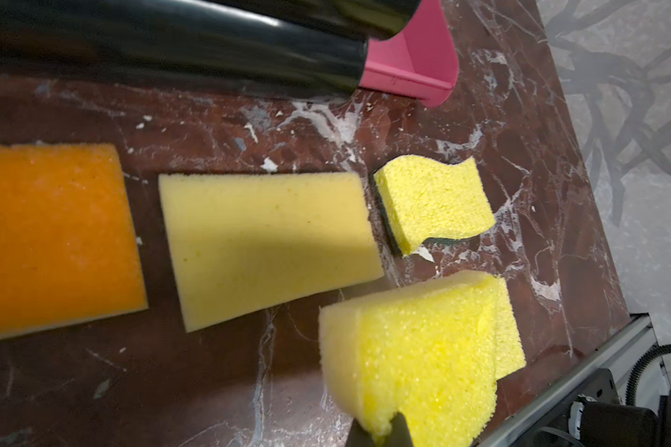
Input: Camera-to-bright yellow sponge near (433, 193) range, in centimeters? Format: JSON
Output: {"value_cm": 25.5}
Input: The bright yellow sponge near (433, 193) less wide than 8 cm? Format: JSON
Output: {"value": true}
